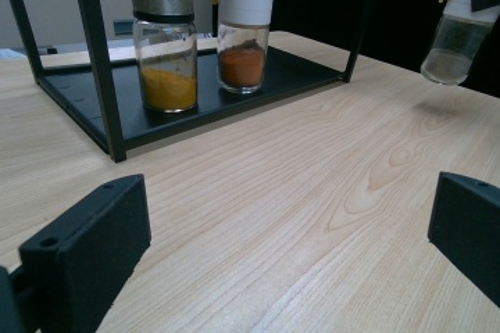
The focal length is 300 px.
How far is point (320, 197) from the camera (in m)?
0.263
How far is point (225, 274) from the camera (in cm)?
19.3
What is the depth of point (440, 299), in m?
0.194
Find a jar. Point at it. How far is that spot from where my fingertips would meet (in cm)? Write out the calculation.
Where the fingertips would meet: at (284, 184), depth ≈ 11.2 cm
Jar: at (457, 45), depth ≈ 39.6 cm
Ahead = object depth - fingertip depth = 39.6 - 11.2 = 28.4 cm
Right of the fingertips ≈ 25.7 cm
Down from the fingertips ≈ -16.7 cm
Straight-line distance = sqrt(ahead^2 + right^2 + down^2) = sqrt(28.4^2 + 25.7^2 + (-16.7)^2) = 41.8 cm
